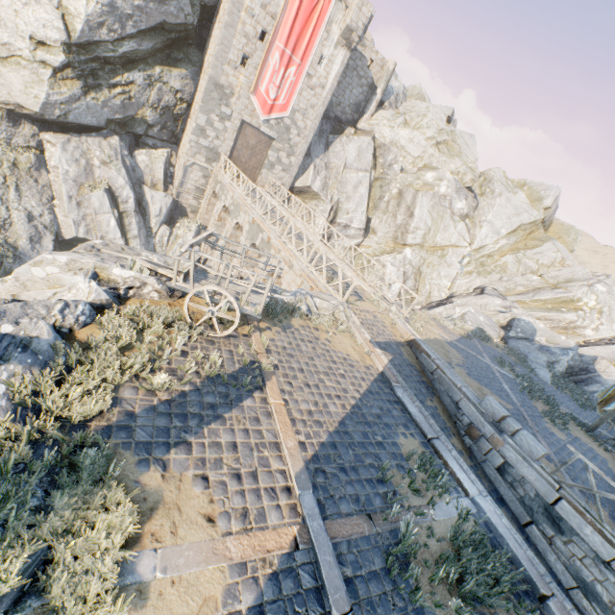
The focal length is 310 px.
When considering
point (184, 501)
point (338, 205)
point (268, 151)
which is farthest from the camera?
point (338, 205)

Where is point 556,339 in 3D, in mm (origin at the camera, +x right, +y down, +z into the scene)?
(17372, 2243, 21422)

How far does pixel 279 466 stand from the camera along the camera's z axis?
4910 millimetres

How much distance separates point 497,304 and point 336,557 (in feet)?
82.5

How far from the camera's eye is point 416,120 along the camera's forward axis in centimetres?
3075

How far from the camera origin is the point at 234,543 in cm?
373

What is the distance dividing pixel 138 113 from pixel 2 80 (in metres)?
6.58

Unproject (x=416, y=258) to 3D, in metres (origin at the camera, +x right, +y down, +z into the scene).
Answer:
(10.16, -4.52, 28.66)

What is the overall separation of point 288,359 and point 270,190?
75.6 ft

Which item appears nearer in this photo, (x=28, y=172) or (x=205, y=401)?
(x=205, y=401)

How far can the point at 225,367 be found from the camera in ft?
19.0

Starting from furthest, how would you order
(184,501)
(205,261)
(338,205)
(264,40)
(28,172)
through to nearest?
(338,205) → (264,40) → (28,172) → (205,261) → (184,501)

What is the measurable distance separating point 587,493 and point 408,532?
8011mm

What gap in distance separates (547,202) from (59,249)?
39.6 meters

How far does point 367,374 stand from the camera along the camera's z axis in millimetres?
8719

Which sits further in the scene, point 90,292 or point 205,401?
point 90,292

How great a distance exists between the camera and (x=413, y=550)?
4.70 metres

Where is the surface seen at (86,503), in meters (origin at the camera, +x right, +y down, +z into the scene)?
(-2.43, 2.14, 3.37)

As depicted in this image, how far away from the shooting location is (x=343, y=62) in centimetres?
2370

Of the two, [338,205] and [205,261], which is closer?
[205,261]

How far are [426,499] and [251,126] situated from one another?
2579cm

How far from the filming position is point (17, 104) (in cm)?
1698

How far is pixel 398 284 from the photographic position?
28469 millimetres
